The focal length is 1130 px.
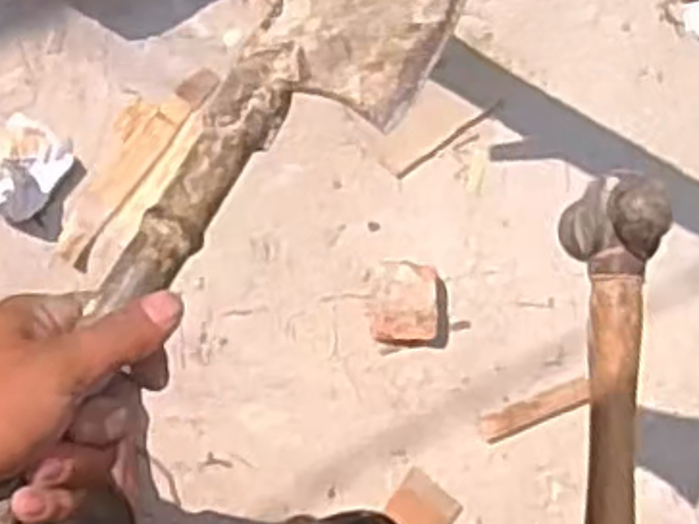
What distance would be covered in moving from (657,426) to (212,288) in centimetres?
58.7

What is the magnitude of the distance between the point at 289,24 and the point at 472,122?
896 mm

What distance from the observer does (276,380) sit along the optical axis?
135.2cm

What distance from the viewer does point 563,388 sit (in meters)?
1.399

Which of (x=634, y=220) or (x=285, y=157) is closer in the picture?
(x=634, y=220)

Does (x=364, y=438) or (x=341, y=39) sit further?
(x=364, y=438)

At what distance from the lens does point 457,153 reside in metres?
1.407

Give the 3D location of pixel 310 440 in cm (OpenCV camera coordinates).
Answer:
(-4.7, 21.2, 136.3)

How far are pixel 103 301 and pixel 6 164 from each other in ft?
2.872

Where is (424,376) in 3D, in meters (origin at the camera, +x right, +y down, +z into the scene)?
(0.091, 0.139, 1.399)

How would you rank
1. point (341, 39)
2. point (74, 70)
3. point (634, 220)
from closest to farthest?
point (634, 220) → point (341, 39) → point (74, 70)

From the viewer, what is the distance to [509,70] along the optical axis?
1430 millimetres

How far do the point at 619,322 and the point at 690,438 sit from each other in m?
1.047

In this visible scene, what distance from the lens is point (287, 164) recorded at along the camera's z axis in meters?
1.351

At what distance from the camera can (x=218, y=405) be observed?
4.384ft

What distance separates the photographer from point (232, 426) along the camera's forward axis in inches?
52.80

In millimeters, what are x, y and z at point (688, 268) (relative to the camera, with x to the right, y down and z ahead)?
(423, 7, 1447)

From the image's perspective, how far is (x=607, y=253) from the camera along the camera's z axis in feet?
1.585

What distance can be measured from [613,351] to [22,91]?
97.9 cm

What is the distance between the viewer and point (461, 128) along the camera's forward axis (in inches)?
55.29

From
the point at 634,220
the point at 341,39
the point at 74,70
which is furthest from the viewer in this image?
the point at 74,70

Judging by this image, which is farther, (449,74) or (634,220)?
(449,74)

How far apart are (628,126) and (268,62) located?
1.020 metres
